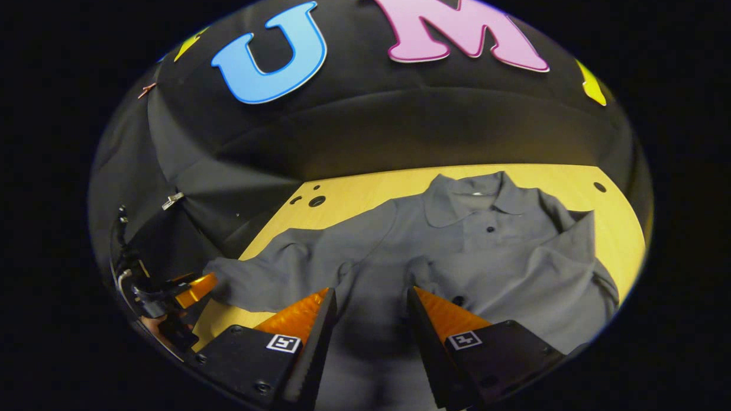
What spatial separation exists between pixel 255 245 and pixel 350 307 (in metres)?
0.401

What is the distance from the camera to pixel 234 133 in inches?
16.41

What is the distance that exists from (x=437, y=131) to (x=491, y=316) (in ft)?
1.391

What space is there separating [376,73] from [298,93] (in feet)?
0.606

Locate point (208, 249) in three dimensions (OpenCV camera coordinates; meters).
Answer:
(-0.672, 0.206, 0.585)

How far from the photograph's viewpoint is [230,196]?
1.712ft

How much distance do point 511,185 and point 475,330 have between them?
0.396 m

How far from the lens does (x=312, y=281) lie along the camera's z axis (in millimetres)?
280

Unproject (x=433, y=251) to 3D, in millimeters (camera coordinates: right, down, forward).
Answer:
(108, 82, 282)

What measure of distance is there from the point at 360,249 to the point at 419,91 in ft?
1.223

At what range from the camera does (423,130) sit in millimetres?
401

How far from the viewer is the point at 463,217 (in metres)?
0.320

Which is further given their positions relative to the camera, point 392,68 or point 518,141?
point 518,141

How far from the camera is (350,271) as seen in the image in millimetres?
269

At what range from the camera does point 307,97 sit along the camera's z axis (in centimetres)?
35.8

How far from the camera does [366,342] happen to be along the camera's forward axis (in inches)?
7.25

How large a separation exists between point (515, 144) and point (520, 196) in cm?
17.9

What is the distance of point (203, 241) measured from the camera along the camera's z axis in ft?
1.843

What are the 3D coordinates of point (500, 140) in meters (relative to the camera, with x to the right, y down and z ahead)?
(0.336, -0.187, 0.360)

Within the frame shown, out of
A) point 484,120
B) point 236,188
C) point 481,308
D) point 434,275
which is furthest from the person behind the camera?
point 236,188

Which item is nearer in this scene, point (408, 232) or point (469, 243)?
point (469, 243)

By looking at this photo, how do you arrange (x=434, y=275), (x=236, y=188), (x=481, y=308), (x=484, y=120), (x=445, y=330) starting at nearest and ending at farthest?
1. (x=445, y=330)
2. (x=481, y=308)
3. (x=434, y=275)
4. (x=484, y=120)
5. (x=236, y=188)

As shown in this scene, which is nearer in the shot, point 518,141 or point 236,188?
point 518,141
